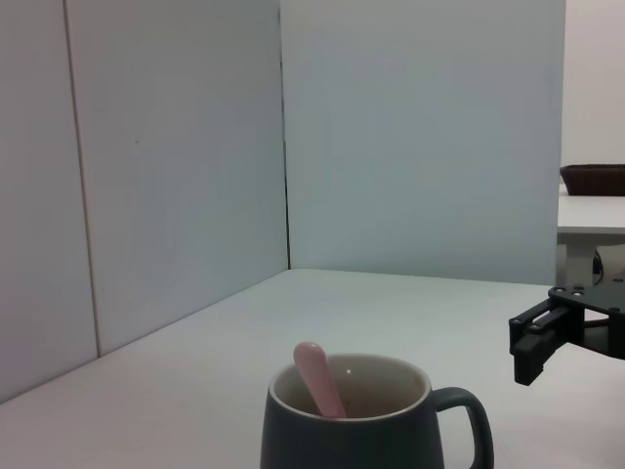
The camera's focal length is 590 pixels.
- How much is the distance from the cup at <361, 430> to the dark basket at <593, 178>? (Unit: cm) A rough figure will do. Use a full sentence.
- From the cup at <361, 430> to the dark basket at <593, 178> it is 213 centimetres.
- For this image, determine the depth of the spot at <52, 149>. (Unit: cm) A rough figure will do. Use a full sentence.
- The camera is separated from the spot at <52, 149> by 52 centimetres.
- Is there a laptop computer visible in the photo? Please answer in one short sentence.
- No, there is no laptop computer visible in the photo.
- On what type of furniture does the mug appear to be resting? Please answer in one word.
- Table
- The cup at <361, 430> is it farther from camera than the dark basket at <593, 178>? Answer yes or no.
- No.
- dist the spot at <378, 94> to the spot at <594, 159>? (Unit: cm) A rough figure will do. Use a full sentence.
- A string stretched from the spot at <378, 94> to the spot at <594, 159> would measure 162 centimetres.
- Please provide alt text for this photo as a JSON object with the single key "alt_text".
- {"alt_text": "A dark mug with a pink utensil inside stands on a white surface enclosed by pale panels, with a black mechanical part at the right edge."}
